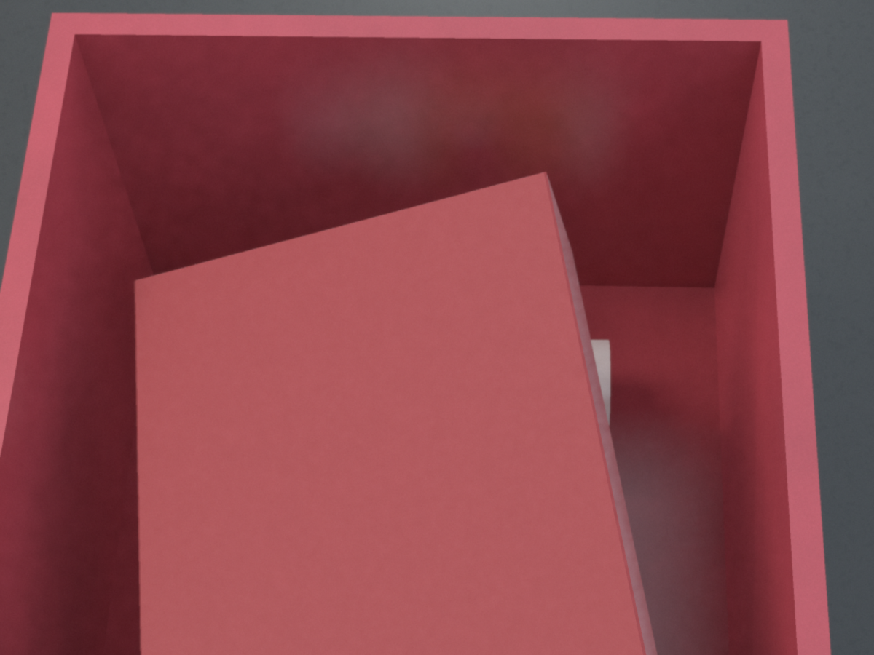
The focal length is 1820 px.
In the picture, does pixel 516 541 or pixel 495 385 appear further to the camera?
pixel 495 385

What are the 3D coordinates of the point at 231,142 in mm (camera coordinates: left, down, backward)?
(79, -71, -698)

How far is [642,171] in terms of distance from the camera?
27.72 inches

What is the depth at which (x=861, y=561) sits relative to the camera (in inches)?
28.23

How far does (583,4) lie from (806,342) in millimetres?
331

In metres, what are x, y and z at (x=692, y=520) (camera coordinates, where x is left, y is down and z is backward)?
(-0.102, 0.077, -0.725)

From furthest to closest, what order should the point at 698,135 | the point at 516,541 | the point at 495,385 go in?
the point at 698,135 > the point at 495,385 > the point at 516,541

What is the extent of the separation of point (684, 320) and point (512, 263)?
0.19 meters

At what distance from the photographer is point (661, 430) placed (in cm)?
74.5

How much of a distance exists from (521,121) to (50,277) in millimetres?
183

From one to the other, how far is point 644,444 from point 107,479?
0.707ft

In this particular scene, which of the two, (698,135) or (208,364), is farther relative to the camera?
(698,135)

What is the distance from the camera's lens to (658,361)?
76.1 cm

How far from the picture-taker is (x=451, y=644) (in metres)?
0.52

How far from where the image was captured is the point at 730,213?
28.32 inches

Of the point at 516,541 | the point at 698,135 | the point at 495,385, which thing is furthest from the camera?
the point at 698,135

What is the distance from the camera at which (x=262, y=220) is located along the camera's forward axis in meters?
0.75

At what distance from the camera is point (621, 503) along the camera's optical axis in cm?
56.5

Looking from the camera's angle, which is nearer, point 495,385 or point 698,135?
point 495,385

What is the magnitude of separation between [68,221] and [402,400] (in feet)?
0.49

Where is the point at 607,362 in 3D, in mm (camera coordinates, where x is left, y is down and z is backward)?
(-66, 14, -708)

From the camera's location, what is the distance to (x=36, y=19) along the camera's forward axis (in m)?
0.87

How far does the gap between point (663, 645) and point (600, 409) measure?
15.8 cm
